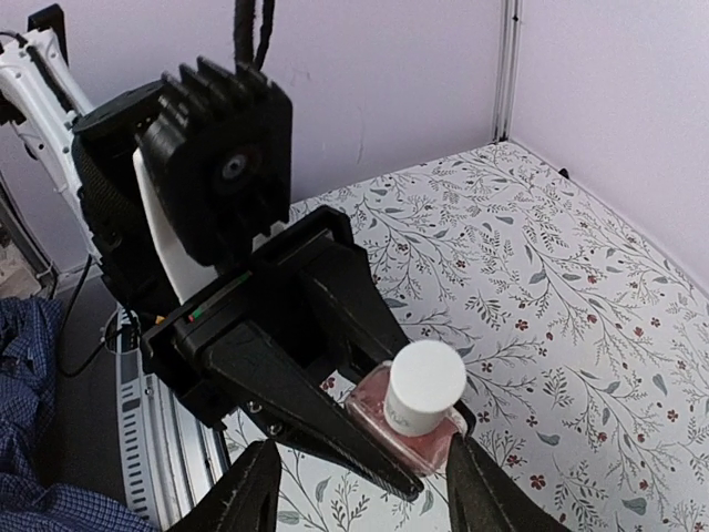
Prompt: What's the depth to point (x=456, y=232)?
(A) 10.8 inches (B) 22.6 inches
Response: B

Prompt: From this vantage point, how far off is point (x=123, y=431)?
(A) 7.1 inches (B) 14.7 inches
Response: B

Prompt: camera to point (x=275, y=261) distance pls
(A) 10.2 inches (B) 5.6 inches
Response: B

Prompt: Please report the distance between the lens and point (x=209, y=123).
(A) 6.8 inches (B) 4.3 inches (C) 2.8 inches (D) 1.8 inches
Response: C

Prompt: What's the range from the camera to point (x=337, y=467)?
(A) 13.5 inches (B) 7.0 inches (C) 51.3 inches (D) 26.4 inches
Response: A

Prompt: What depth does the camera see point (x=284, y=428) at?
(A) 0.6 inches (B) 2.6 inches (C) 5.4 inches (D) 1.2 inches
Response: C

